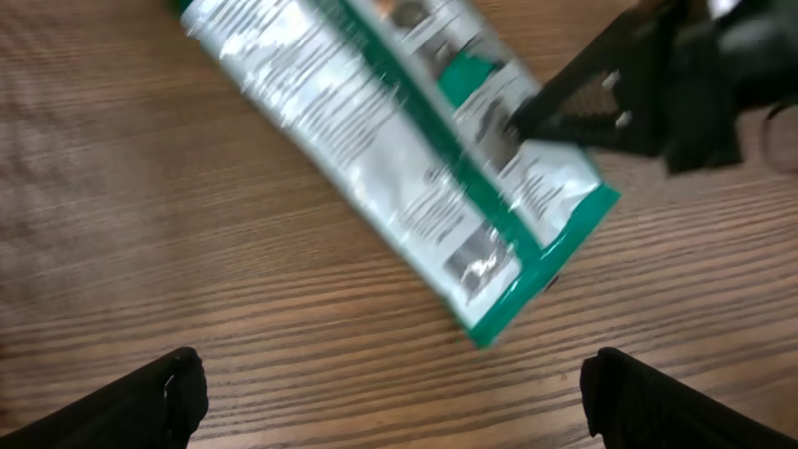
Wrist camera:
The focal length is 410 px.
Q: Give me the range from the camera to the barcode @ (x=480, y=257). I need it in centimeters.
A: About 25.0 centimeters.
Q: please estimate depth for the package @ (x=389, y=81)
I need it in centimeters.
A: About 23.7 centimeters.
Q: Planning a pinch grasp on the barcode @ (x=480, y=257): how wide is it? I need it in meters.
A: About 0.037 meters.
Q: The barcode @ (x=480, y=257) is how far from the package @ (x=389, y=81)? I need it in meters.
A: About 0.119 meters.
